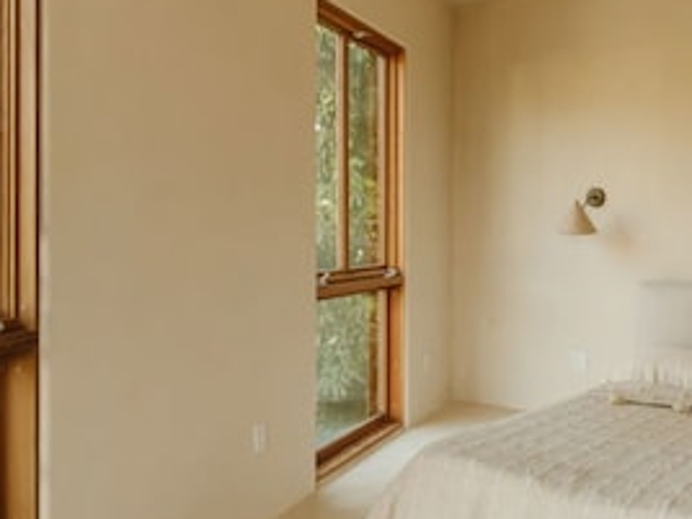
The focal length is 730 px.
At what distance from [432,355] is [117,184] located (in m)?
2.76

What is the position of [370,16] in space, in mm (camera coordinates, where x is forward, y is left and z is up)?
(3992, -156, 1321)

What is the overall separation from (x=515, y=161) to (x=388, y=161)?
2.79 ft

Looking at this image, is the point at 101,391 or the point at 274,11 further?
the point at 274,11

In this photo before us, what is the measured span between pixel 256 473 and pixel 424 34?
111 inches

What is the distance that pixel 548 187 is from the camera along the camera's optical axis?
4.51 meters

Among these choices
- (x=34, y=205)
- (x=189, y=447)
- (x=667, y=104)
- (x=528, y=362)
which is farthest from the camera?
(x=528, y=362)

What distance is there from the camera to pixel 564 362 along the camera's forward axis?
4526mm

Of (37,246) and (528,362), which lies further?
(528,362)

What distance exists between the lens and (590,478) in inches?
88.0

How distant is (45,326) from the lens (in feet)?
7.67

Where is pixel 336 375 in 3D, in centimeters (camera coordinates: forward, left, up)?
(410, 1, -62)

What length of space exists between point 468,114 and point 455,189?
0.52m

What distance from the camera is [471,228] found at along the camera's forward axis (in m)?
4.93

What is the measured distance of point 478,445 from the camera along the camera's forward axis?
2.57 meters

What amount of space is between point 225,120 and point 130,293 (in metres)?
0.80

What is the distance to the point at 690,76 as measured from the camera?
12.7 ft

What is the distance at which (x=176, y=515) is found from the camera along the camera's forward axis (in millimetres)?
2819

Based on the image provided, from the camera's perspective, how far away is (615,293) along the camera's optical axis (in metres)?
4.26

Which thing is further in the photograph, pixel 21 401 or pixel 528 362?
pixel 528 362

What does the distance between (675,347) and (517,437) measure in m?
1.58

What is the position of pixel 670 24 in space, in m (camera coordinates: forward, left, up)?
(3.95, -1.89, 1.38)

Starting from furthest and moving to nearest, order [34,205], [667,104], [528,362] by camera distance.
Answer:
[528,362] > [667,104] > [34,205]
